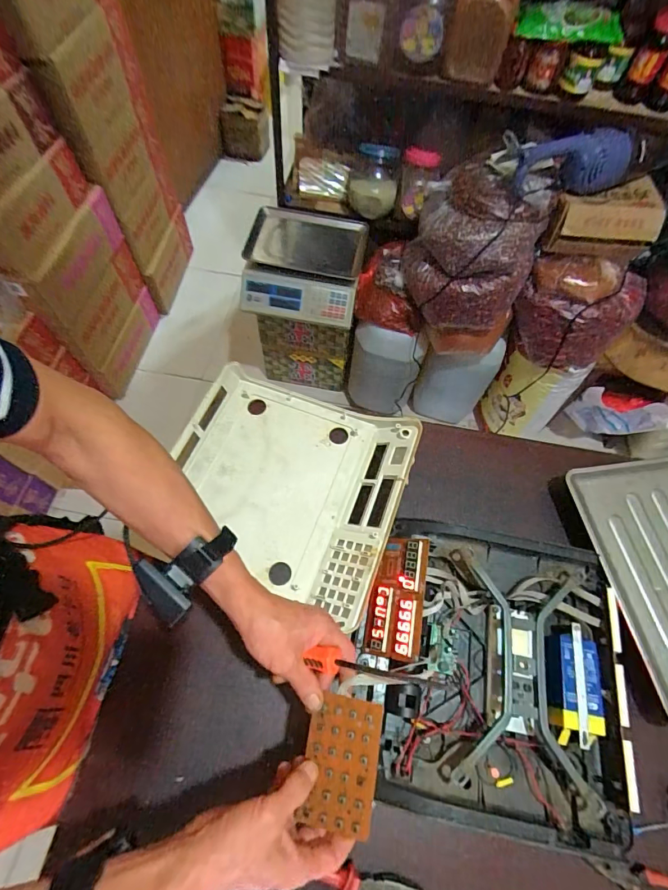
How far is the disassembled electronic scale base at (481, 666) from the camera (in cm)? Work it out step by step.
Edges: (500, 534), (500, 835)
Real size ≈ 37.6 cm
Size in pixels = 835 − 534 = 301 px
Focal length ≈ 420 px
Depth = focal length × real size ÷ size in pixels = 420 × 37.6 ÷ 301 = 52.5 cm
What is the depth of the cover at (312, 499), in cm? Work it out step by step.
Edges: (172, 450), (394, 523)
Real size ≈ 35.8 cm
Size in pixels = √((394 − 172)² + (523 − 450)²) = 234 px
Depth = focal length × real size ÷ size in pixels = 420 × 35.8 ÷ 234 = 64.3 cm
